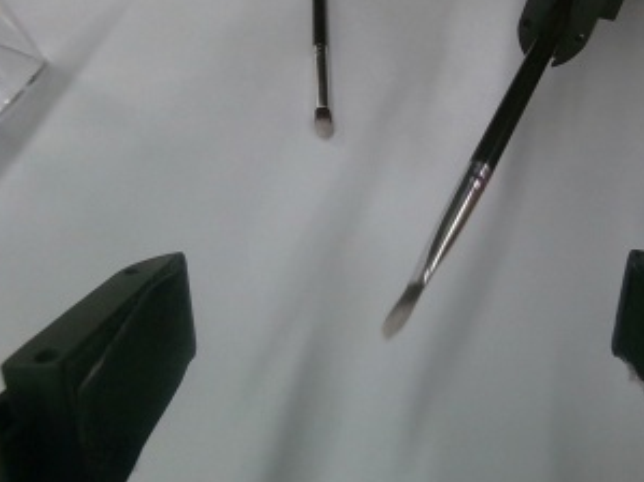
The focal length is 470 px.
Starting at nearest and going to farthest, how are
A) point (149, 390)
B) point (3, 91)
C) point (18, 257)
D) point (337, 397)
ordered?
point (149, 390)
point (337, 397)
point (18, 257)
point (3, 91)

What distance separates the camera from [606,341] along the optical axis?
179mm

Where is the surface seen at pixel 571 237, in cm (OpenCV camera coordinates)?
(11.0, -0.1, 19.8)

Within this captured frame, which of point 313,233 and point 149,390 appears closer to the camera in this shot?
point 149,390

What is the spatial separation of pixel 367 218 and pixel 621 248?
0.113 meters

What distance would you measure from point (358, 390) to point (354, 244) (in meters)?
0.060

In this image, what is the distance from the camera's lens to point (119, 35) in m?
0.246

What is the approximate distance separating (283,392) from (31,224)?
0.126m

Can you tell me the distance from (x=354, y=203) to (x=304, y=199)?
0.022 meters

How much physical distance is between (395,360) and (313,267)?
0.049m

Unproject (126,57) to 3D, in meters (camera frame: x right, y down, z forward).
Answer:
(-0.097, -0.092, 0.240)

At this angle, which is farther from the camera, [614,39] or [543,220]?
[614,39]

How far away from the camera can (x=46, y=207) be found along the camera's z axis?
204mm

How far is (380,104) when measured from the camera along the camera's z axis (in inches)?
8.98

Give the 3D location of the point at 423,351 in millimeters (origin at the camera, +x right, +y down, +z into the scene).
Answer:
(39, 43, 178)

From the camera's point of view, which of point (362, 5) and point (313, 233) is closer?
point (313, 233)

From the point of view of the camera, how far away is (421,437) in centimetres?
16.5

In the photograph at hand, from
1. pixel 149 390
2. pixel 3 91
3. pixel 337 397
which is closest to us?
pixel 149 390

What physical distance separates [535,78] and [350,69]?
0.115 meters

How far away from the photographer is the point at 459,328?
0.182 m

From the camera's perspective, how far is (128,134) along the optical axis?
0.722 feet

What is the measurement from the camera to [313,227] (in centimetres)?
20.0

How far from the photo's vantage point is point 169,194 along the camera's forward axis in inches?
8.15
